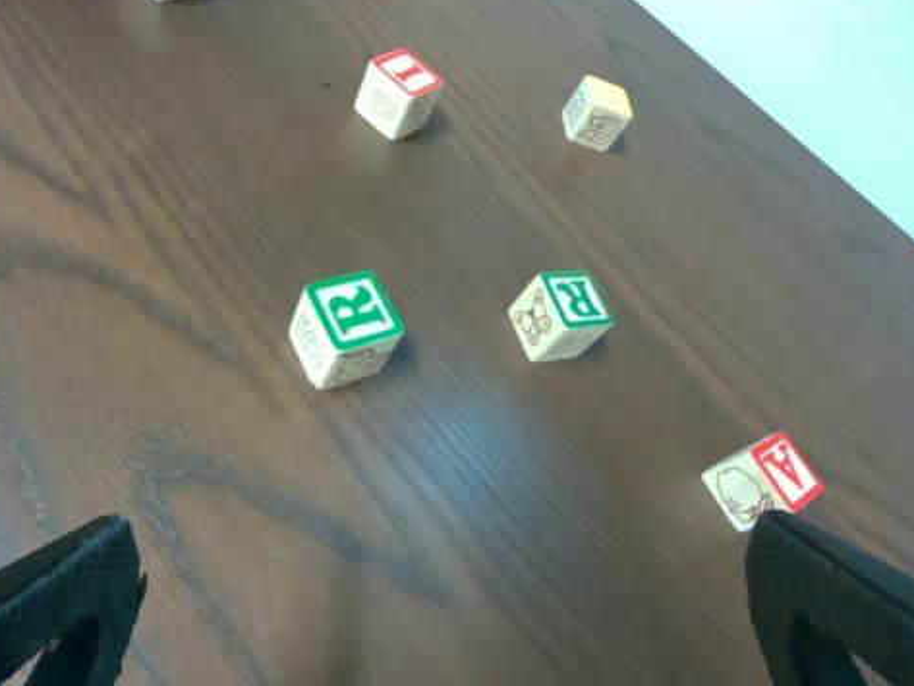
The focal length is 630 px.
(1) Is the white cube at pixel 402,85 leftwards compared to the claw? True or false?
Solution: True
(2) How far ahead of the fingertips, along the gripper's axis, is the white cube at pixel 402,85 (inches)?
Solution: 10.3 in
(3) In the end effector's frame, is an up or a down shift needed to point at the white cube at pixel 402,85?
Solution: Up
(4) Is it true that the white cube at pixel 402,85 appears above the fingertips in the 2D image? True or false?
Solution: True
